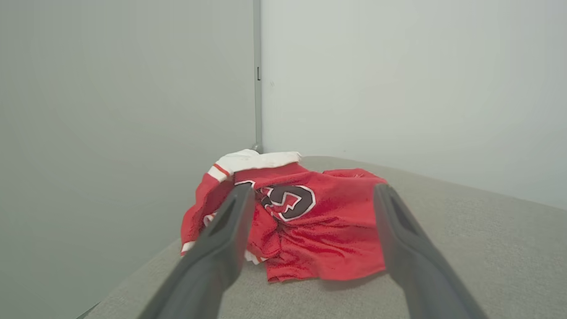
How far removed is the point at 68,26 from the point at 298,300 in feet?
1.600

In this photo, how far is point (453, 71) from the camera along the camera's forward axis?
2.028 feet

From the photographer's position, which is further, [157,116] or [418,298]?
[157,116]

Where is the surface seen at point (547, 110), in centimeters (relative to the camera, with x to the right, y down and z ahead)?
(53.0, -10.0, 54.3)

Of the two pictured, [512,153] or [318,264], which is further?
[512,153]

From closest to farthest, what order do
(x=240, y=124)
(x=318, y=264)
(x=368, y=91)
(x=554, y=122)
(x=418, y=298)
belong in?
(x=418, y=298) → (x=318, y=264) → (x=554, y=122) → (x=368, y=91) → (x=240, y=124)

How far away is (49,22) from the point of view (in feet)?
1.453

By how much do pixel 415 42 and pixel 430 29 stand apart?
38 millimetres

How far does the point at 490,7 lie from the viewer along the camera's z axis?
1.801ft

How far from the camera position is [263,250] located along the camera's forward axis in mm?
294

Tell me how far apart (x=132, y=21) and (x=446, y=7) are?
23.22 inches

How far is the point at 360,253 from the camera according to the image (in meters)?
0.296

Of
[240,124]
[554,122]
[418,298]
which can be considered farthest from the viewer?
[240,124]

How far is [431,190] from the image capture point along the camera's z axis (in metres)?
0.451

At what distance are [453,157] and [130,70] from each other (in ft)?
2.251

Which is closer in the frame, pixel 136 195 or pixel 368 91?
pixel 136 195

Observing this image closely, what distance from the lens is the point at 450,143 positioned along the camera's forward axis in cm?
66.5

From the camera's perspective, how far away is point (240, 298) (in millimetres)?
285

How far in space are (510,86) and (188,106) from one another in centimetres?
67.7

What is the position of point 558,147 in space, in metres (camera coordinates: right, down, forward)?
(0.565, -0.027, 0.549)

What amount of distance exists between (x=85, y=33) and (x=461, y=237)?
0.595 m

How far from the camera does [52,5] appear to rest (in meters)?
0.442

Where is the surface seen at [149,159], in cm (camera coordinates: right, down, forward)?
(-26.1, 0.0, 62.9)
